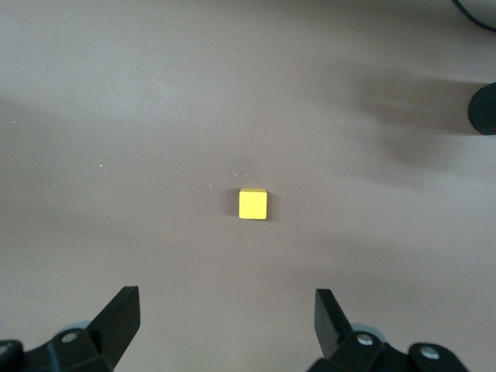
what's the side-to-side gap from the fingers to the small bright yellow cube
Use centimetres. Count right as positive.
1.9
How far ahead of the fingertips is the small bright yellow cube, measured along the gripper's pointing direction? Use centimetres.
37.8
